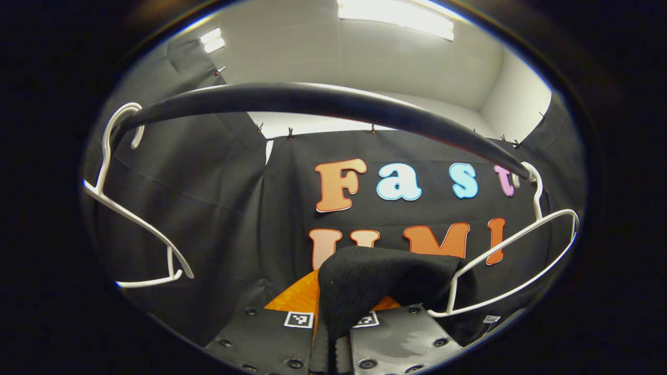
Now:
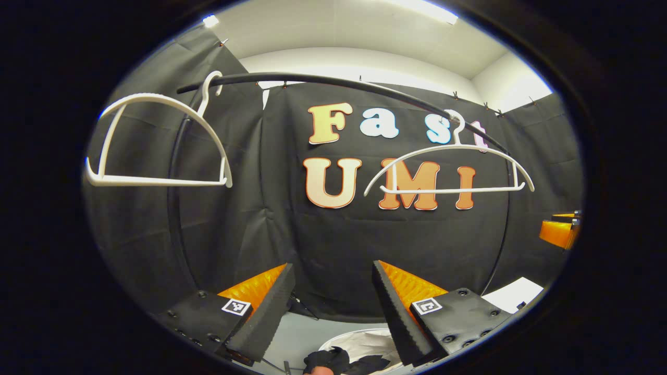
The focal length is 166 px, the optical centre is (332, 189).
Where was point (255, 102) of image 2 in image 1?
[256, 154]
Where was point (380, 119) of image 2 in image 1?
[399, 177]
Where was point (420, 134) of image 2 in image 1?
[446, 191]
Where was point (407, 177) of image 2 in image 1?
[434, 245]
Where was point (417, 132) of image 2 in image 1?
[442, 188]
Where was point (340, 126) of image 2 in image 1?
[352, 189]
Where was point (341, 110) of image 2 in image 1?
[353, 168]
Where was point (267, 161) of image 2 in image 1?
[267, 226]
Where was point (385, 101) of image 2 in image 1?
[403, 153]
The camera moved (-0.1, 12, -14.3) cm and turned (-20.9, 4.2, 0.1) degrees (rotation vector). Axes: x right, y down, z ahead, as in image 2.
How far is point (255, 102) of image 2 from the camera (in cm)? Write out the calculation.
Same point in image 1: (256, 154)
Lens distortion: too large to triangulate
Depth ≈ 87.4 cm
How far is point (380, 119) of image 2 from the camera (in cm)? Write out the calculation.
Same point in image 1: (399, 177)
Lens distortion: too large to triangulate
Depth ≈ 89.1 cm
